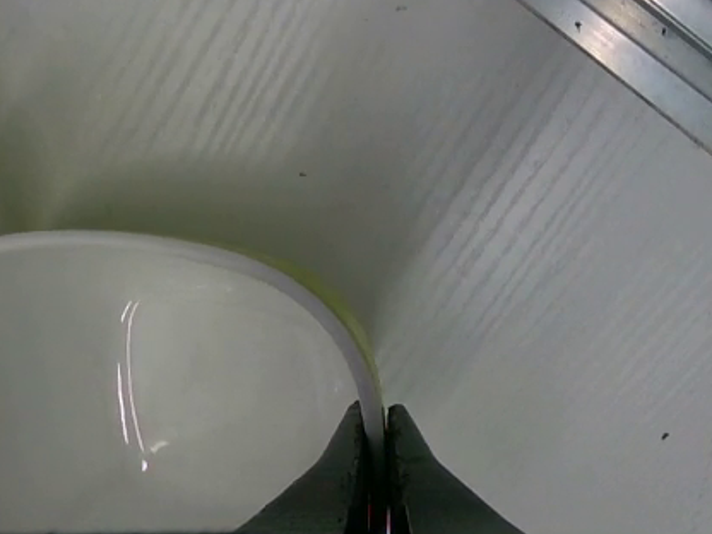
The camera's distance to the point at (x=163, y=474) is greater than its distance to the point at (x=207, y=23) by 0.029 m.
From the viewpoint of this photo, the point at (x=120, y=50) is 0.163 m away.
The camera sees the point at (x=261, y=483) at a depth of 0.188 m.
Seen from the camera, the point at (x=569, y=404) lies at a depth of 0.191 m.
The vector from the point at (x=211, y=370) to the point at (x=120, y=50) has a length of 0.081 m.
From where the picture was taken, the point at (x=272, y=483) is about 0.188 m away.
